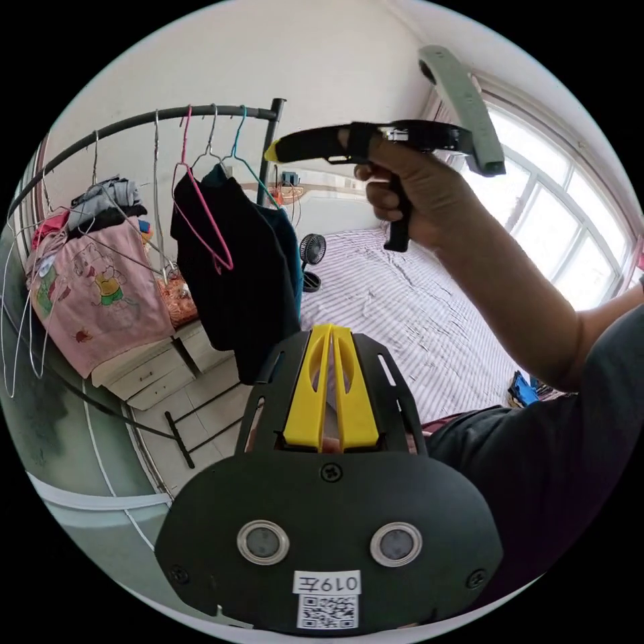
What's the camera's distance to pixel (409,345)? Answer in centimeters. Return JSON.
Answer: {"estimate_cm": 114.2}
In this image, which is closer: pixel (356,325) or pixel (467,316)? Return JSON.
Answer: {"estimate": "pixel (356,325)"}
From where this photo was taken, how far away is pixel (184,328)? Answer in centimeters. Return JSON.
Answer: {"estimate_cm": 91.4}
